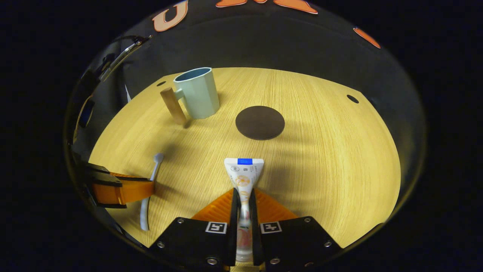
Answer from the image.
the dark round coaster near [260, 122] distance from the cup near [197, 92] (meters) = 0.12
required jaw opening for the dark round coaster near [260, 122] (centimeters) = 9
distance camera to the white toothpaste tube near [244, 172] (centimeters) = 14
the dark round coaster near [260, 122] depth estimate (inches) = 8
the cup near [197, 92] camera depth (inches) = 7
